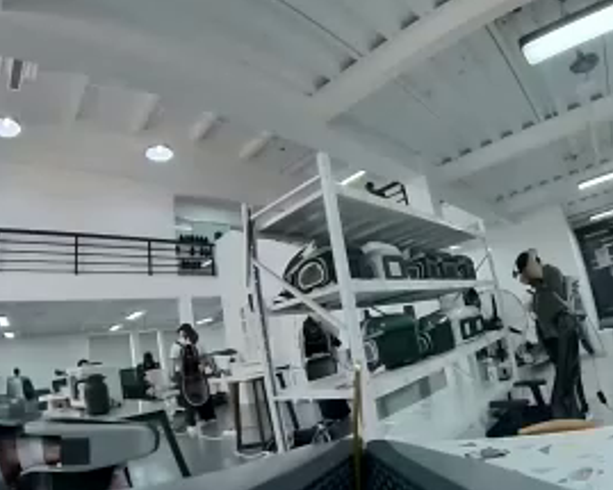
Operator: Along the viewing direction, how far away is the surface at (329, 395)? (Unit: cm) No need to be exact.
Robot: About 130 cm.
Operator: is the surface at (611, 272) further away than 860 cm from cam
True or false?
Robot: False.
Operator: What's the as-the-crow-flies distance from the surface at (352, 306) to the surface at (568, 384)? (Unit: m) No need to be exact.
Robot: About 1.43 m.
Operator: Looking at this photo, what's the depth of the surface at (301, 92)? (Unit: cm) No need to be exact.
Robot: About 238 cm.
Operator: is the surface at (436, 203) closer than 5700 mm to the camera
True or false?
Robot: True.
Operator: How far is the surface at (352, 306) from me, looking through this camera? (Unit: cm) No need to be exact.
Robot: About 127 cm.
